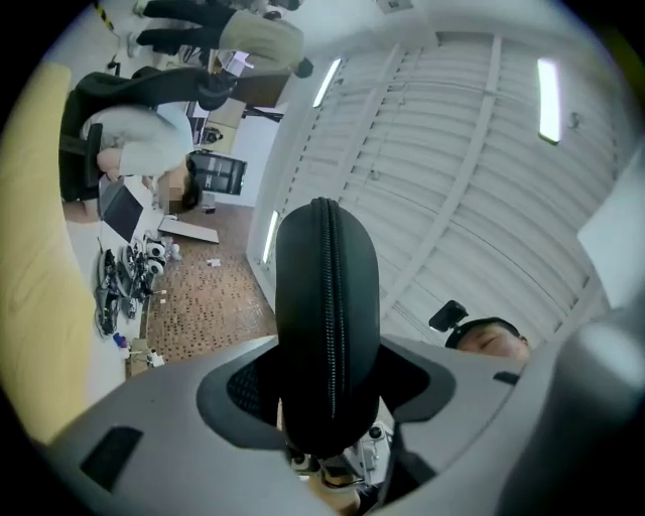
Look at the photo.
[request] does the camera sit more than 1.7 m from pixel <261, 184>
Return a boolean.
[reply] true
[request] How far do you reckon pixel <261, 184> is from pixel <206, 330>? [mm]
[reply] 3410 mm
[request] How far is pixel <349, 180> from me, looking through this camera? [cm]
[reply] 216.6 cm
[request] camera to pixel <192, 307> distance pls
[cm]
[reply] 221.8 cm
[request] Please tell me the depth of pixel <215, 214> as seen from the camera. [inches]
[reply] 217.2 in
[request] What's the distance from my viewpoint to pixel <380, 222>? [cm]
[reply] 186.5 cm
